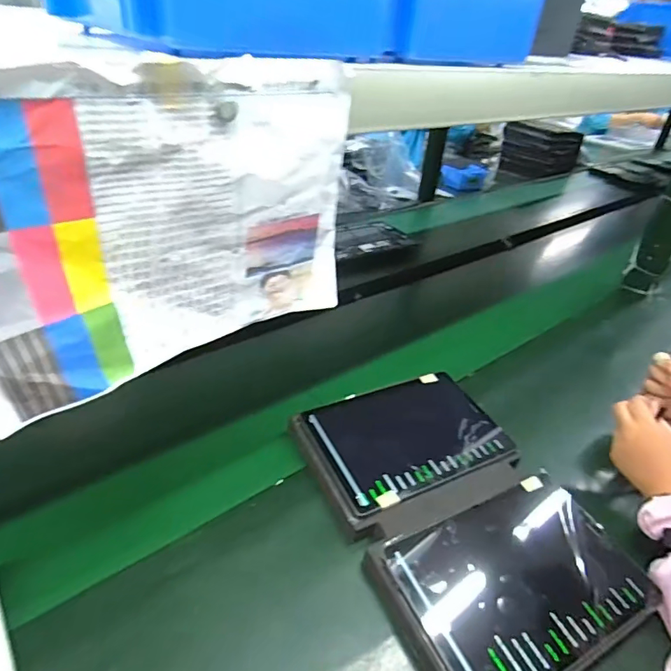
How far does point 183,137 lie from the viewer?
29.8 cm

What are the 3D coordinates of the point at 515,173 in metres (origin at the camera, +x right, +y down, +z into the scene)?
(0.842, -0.758, 2.186)

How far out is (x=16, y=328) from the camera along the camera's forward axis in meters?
0.286

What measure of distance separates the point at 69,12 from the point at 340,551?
22.97 inches

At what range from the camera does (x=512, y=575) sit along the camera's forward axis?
1.584 feet

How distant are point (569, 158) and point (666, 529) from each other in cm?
196.0

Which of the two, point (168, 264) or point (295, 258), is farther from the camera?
point (295, 258)

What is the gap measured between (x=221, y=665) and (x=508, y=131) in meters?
2.346

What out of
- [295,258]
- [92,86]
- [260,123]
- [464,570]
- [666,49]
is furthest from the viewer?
[666,49]

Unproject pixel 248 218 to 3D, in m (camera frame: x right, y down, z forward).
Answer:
(-0.067, -0.091, 0.360)

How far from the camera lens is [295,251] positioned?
0.414 meters

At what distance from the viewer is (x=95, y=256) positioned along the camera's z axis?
30.7 cm

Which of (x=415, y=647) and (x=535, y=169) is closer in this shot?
(x=415, y=647)

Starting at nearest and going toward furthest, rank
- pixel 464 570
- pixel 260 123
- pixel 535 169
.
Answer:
pixel 260 123 → pixel 464 570 → pixel 535 169

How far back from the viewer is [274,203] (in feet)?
1.211

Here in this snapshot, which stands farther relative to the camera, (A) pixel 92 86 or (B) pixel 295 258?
(B) pixel 295 258

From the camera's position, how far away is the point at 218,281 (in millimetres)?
383

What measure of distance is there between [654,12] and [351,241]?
1.206 m

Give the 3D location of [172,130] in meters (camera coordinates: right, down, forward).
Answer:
(-0.102, -0.128, 0.292)

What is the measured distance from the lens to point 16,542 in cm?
49.1

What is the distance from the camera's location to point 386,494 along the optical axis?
0.552 metres

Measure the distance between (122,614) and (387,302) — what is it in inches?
61.54

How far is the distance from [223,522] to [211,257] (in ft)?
1.081
